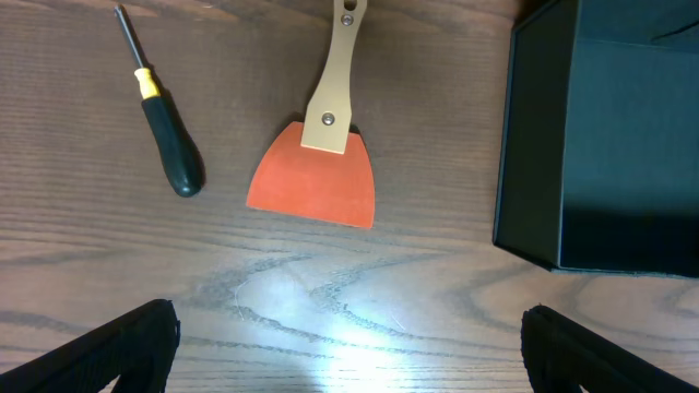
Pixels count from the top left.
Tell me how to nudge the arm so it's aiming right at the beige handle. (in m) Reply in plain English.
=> Move the gripper 0.017 m left and 0.012 m up.
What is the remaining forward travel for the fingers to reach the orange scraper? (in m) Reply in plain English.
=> 0.178 m from the fingertips.
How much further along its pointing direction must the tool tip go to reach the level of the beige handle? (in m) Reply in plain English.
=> About 0.196 m, forward only.
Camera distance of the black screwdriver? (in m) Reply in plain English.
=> Its depth is about 0.256 m.
